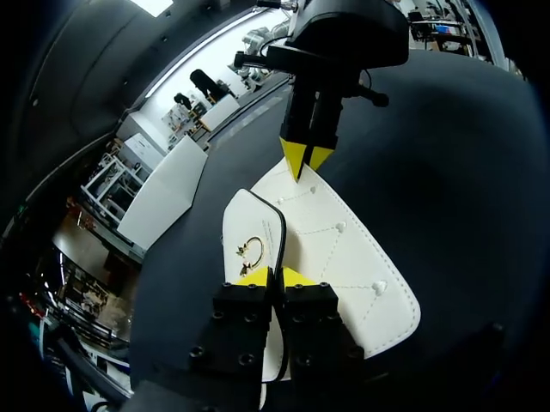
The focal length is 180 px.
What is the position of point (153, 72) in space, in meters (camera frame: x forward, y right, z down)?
(3.219, -3.425, -3.747)

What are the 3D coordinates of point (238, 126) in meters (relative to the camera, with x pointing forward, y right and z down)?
(0.812, -0.175, -0.379)

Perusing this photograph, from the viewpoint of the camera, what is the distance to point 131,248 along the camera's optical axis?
102.92 inches

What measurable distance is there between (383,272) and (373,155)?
6.97 inches

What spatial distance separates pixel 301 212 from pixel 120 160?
5.179 meters

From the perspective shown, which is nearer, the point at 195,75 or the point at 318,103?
the point at 318,103

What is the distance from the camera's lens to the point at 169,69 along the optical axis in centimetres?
350.3

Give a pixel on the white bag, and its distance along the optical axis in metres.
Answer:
(344,257), 0.107 metres

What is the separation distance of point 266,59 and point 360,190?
0.165m

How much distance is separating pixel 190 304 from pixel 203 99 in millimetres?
5487

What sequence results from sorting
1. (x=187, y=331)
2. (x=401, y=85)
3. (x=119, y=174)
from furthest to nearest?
(x=119, y=174)
(x=401, y=85)
(x=187, y=331)

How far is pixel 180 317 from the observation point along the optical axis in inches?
8.96

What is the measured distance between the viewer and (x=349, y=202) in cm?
19.2

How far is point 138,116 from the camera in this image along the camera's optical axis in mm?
3988

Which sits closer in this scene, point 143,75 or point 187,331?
point 187,331

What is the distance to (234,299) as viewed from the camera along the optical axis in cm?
7.6

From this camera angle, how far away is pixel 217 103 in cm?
137.3

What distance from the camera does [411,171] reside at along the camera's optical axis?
0.160m
